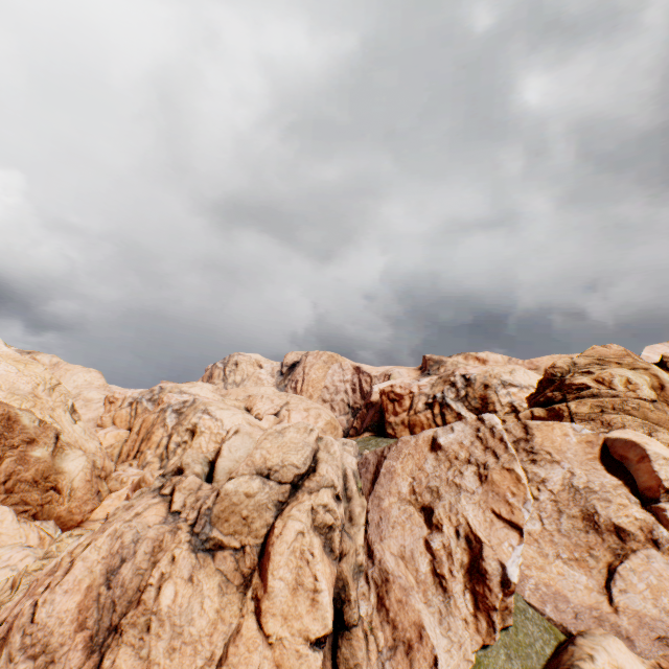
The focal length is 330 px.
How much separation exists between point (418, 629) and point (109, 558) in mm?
9198

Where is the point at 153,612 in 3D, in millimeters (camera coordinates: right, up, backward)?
(-4863, -7441, -8969)

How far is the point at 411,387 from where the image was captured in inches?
2803

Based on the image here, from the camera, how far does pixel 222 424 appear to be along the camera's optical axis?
179 ft

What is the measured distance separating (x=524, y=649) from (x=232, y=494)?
8.99 meters

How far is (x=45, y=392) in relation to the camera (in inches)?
1527

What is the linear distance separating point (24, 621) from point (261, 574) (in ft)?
20.8

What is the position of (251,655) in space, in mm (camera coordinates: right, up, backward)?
(-1973, -7631, -7941)

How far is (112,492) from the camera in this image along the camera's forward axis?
128 ft

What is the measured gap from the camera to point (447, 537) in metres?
9.89

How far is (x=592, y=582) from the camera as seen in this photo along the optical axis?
9.52 metres

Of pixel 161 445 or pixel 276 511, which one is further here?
pixel 161 445

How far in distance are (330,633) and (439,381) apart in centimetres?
6312

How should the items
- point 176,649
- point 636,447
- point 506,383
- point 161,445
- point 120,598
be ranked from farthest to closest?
point 506,383, point 161,445, point 636,447, point 120,598, point 176,649

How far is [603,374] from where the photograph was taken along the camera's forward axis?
1484 cm

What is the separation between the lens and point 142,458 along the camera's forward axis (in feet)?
171

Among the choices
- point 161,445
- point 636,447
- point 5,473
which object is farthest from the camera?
point 161,445

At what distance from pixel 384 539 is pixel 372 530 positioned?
507 millimetres

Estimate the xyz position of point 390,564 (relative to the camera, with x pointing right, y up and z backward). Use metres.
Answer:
(1.69, -6.98, -10.13)

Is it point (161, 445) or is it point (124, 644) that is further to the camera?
point (161, 445)

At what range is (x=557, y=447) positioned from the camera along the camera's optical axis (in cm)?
1253

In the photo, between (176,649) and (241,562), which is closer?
(176,649)

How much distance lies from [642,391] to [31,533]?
42988mm
